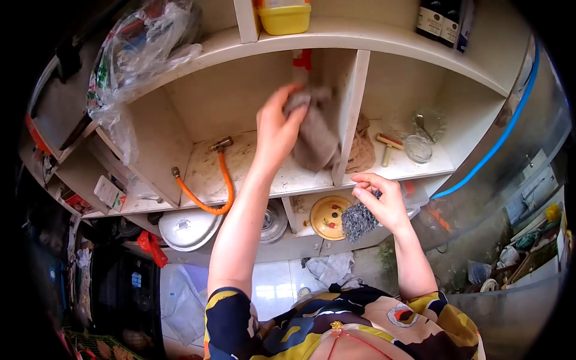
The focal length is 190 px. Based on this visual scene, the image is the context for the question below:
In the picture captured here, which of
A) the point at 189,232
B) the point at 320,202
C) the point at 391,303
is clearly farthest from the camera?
the point at 320,202

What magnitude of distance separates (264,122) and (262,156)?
0.051 meters

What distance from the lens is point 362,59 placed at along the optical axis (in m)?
0.190

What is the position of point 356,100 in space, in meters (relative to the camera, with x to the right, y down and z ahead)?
(0.088, -0.134, 0.249)

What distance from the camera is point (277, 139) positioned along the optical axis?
26.2 centimetres

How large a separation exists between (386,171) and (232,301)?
49.1 centimetres

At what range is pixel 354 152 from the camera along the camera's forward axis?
47.7 cm

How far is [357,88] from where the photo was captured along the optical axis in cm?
23.0

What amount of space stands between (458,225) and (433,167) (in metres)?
1.405

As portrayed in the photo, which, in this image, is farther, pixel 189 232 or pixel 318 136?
pixel 189 232

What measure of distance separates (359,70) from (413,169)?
0.408m

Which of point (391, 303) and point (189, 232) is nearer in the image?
point (391, 303)

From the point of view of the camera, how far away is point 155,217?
590 mm

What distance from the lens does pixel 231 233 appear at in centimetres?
27.0

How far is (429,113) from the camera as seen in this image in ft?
1.636

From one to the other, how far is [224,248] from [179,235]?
0.428m

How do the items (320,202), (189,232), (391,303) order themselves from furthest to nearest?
(320,202)
(189,232)
(391,303)

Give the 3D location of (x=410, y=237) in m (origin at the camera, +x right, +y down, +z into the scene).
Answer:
(0.201, 0.089, 0.280)

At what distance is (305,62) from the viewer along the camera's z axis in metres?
0.344

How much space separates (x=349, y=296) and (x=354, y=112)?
369mm

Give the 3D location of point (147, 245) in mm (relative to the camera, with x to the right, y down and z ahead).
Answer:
(-685, 262, 601)

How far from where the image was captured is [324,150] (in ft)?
1.106

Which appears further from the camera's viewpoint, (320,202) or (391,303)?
(320,202)
